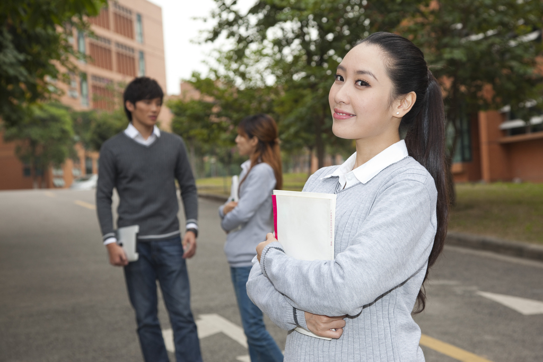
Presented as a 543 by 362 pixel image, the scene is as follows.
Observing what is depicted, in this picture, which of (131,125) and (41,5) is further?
(41,5)

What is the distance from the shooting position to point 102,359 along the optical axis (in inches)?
157

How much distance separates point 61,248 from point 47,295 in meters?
3.73

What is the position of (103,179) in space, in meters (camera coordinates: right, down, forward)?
(-1.14, -0.01, 3.48)

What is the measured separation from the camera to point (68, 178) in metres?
58.9

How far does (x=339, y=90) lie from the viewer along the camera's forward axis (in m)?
1.59

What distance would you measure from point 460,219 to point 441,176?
10.2 m

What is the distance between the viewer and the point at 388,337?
1491 mm

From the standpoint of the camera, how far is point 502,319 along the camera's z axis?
15.8 feet

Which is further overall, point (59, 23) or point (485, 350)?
point (59, 23)

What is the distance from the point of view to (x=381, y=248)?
1.36m

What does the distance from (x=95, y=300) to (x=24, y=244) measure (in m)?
5.43

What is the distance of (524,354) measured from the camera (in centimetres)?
393

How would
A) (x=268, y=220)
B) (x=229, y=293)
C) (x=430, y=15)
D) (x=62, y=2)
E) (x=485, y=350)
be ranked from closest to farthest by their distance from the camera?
(x=268, y=220) → (x=485, y=350) → (x=62, y=2) → (x=229, y=293) → (x=430, y=15)

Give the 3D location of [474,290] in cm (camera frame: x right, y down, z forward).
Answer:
(234, 126, 595)

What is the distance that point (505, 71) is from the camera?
11.8m

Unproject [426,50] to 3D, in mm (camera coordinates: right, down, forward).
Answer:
(3422, -2890, 11352)

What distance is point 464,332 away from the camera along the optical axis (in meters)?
4.49

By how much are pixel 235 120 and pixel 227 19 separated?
7.56 meters

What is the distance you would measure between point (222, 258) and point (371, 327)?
22.0ft

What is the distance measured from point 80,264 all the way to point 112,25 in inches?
2577

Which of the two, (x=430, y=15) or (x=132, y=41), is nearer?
(x=430, y=15)

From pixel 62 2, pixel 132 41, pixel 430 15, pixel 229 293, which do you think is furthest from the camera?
pixel 132 41
